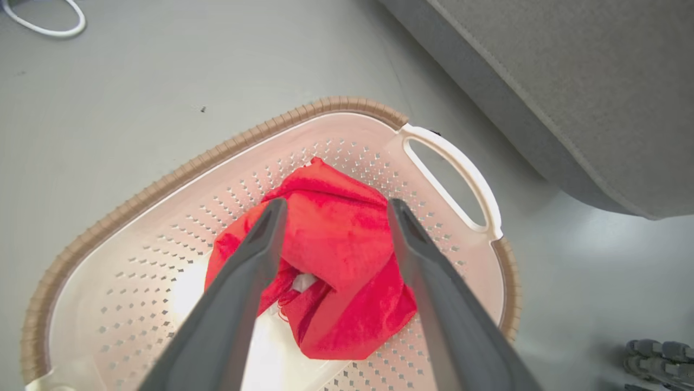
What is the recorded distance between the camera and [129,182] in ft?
1.004

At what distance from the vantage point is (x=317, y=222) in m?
0.224

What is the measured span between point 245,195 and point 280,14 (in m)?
0.315

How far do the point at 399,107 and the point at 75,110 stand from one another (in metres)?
0.430

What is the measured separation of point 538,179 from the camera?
1.333ft

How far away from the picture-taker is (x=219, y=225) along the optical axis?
0.267 meters

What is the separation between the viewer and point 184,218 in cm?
22.9

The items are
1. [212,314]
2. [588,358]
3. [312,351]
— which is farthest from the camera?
[588,358]

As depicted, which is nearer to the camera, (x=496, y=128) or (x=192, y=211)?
(x=192, y=211)

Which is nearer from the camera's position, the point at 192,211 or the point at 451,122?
the point at 192,211

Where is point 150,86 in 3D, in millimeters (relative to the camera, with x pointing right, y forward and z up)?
(-260, 340, 134)

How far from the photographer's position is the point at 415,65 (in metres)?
0.427

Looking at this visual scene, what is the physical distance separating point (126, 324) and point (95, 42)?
0.378 m

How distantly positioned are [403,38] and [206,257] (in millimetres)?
435

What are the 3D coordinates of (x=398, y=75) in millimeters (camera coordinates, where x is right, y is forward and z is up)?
(79, 417, 177)

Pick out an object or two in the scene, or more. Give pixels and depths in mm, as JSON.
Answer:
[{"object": "glossy perforated plastic basket", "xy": [141, 261], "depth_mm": 224}]

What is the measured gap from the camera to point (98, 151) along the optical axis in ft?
1.012

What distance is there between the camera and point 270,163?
248 mm
